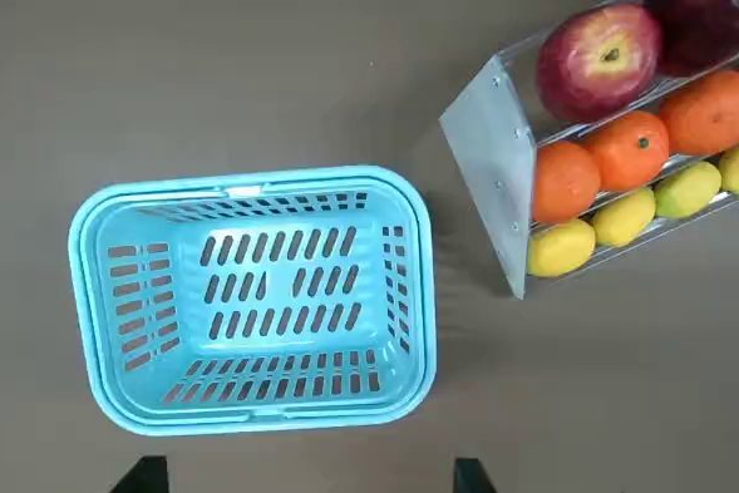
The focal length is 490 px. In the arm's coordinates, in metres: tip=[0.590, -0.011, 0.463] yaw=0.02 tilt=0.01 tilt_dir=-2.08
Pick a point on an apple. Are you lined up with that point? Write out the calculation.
Apple: at (597, 62)
Where the gripper would land: (340, 299)
Gap right in the picture ≈ 0.179 m
Gap up in the picture ≈ 0.191 m
Picture right, in the arm's axes = (cos(yaw), sin(yaw)) = (cos(0.02), sin(0.02)) = (1.000, 0.020)
Picture up, in the arm's axes = (-sin(yaw), cos(yaw)) = (-0.020, 1.000)
Move = gap right × picture right + gap up × picture up = 0.179 × (1.000, 0.020) + 0.191 × (-0.020, 1.000) = (0.175, 0.195) m
New position = tip + move = (0.590, -0.011) + (0.175, 0.195) = (0.765, 0.184) m
Distance to move = √(0.175² + 0.195²) = 0.262 m
Lined up (within 0.02 m)? 0.262 ≥ 0.02, so no
